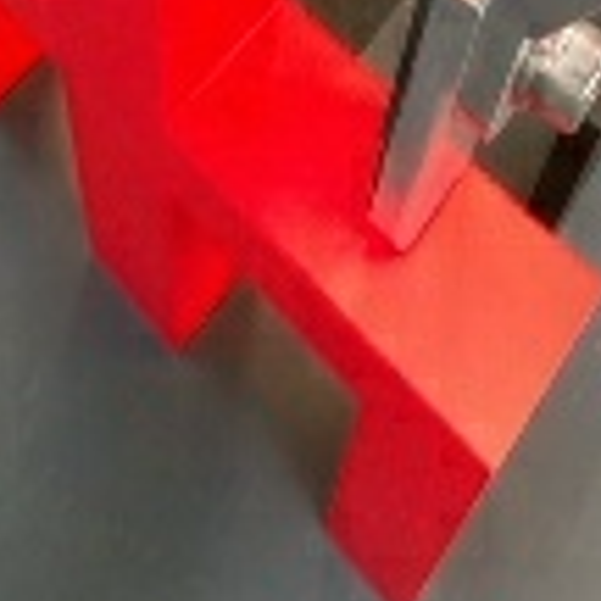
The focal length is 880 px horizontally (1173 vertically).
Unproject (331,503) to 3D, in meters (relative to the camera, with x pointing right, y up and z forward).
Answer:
(0.005, -0.030, 0.180)

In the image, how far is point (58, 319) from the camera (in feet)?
0.653

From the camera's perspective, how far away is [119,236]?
0.187 metres

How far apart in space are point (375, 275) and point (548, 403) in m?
0.084

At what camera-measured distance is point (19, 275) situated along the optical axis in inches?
7.95

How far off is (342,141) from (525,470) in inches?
3.25

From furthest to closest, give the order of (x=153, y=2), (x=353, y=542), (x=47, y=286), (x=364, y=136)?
1. (x=47, y=286)
2. (x=353, y=542)
3. (x=364, y=136)
4. (x=153, y=2)

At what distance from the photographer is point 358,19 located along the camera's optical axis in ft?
0.734

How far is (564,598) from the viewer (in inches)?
7.48

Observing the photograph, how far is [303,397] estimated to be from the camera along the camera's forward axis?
199mm

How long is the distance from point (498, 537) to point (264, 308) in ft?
0.199

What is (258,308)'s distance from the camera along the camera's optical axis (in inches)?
8.10

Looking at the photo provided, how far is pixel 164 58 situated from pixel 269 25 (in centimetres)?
2.6

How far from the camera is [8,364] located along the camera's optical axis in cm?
19.4

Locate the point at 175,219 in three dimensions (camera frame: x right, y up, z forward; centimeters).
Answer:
(-2.4, 1.1, 16.4)

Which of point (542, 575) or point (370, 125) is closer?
point (370, 125)

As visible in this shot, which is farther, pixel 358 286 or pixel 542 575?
pixel 542 575

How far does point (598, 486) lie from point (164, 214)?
0.338 ft

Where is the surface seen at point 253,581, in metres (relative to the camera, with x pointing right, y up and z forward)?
(-0.010, -0.042, 0.184)

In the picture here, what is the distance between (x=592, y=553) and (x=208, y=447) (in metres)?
0.080

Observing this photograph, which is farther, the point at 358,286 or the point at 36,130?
the point at 36,130

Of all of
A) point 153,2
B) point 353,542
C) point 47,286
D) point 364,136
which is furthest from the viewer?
point 47,286

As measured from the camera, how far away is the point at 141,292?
196mm
